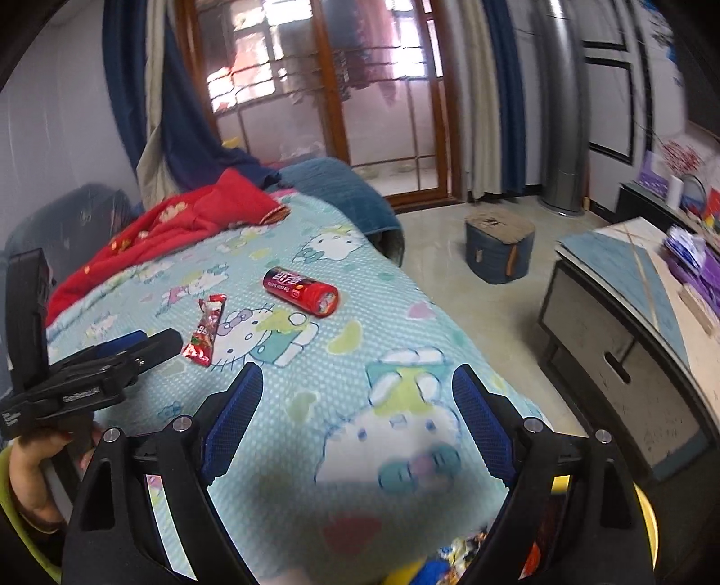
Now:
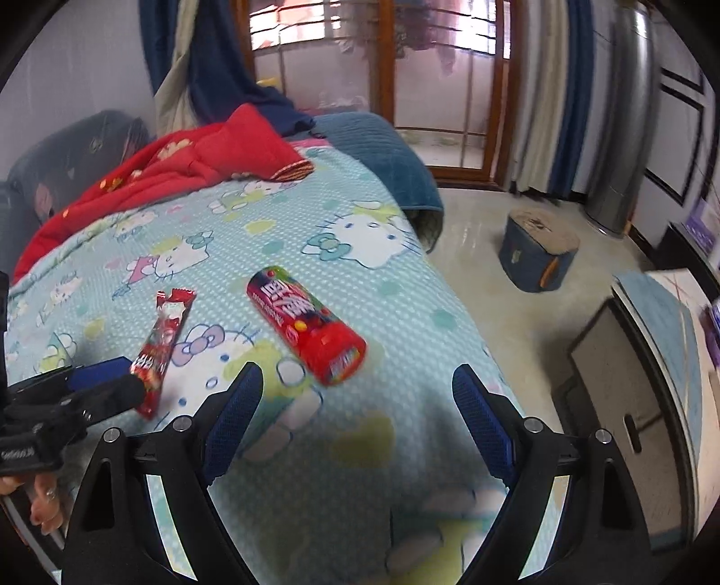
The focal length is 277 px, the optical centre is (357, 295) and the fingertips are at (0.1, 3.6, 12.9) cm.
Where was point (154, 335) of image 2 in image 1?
[203, 320]
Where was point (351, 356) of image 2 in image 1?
[331, 296]
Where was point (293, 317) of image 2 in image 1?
[295, 284]
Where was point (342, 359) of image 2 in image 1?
[325, 298]
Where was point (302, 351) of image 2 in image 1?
[302, 301]
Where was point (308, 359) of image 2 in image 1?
[306, 304]
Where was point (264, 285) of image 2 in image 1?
[274, 275]
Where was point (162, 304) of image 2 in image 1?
[204, 304]
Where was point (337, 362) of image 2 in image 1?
[322, 300]
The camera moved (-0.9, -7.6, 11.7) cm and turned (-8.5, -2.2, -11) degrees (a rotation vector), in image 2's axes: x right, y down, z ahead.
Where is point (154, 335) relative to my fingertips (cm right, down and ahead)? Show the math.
Match in image 1: (203, 320)
Lens distortion: too large to triangulate
Depth ≈ 15.9 cm
Right of the camera ≈ -14.8 cm
Down from the camera ≈ 2.9 cm
From the fingertips = (right, down, depth) - fingertips = (-14.8, 2.9, 15.9) - (0.1, 3.6, 12.9) = (-14.9, -0.7, 3.0) cm
Would the fingertips close on that exact spot? no
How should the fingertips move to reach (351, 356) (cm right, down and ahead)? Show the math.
Match in image 1: (331, 296)
Lens distortion: small
Corrected for the turn = (331, 296) rotated by (8.5, 2.2, 11) degrees = (346, 251)
Parallax in y = 251 - 356 = -105 px
Pixels from centre = 251 - 295 = -44 px
Depth = (focal length · move down - pixels from centre · move ahead) / parallax = (277 · (-7.6) - (-44) · 11.7) / (-105) = (-2105.2 - (-514.8)) / (-105) = -1590.4 / (-105) = 15.1 cm
Right of the camera = (x - centre x) · depth / focal length = (351 - 357) · 15.1 / 277 = -0.3 cm
Down from the camera = (y - centre y) · depth / focal length = (356 - 295) · 15.1 / 277 = 3.3 cm
From the fingertips = (right, down, depth) - fingertips = (-0.3, 3.3, 15.1) - (0.1, 3.6, 12.9) = (-0.4, -0.3, 2.2) cm
Would the fingertips close on that exact spot? no
